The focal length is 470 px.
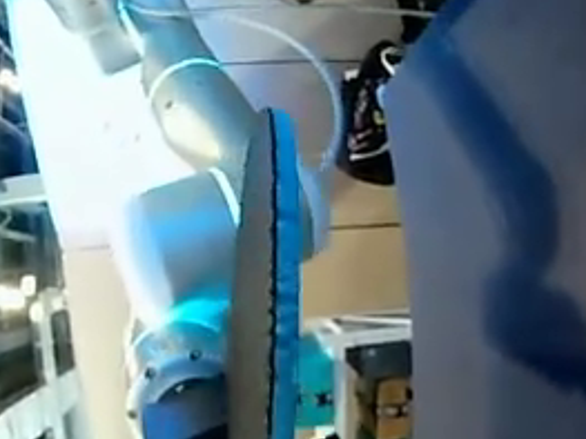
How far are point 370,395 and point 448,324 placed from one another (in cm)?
130.5

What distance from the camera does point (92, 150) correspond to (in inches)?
69.17

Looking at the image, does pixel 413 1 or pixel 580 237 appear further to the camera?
pixel 413 1

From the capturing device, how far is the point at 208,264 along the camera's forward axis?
350 mm

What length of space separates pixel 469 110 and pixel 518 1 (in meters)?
0.19

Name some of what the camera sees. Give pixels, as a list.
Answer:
- insole (264,391)

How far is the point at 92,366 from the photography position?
2130mm

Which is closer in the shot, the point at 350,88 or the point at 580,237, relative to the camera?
the point at 580,237

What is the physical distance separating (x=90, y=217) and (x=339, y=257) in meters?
1.19

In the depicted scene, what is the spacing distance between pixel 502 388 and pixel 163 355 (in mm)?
471

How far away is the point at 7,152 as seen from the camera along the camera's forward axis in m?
5.85

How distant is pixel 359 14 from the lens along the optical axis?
2.12 meters

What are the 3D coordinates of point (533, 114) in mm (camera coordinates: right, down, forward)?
(279, -127, 486)

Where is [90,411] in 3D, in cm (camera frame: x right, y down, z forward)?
(-103.9, 98.5, 213.4)

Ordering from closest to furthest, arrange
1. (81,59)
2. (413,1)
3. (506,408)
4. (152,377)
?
(152,377)
(506,408)
(81,59)
(413,1)

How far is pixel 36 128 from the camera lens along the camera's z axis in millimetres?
1651

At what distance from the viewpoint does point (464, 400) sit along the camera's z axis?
0.66 meters

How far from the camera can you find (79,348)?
211.5cm
